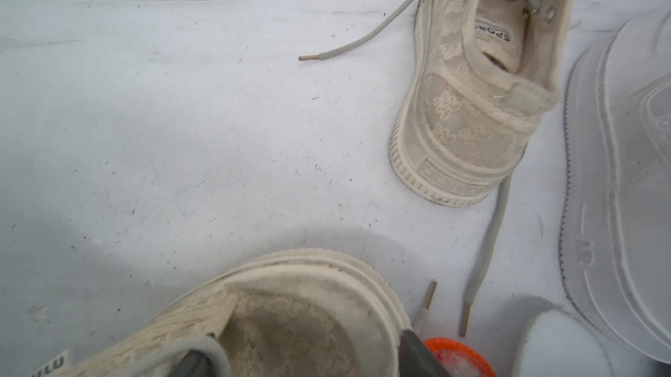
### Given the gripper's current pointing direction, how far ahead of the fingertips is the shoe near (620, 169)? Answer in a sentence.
In the gripper's forward direction, the gap from the tips to the shoe near (620, 169) measures 9.6 cm.

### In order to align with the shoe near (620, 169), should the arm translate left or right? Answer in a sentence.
The lateral correction needed for the shoe near (620, 169) is to the right.

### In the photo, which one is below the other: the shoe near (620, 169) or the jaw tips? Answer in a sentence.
In the photo, the jaw tips are below the shoe near (620, 169).

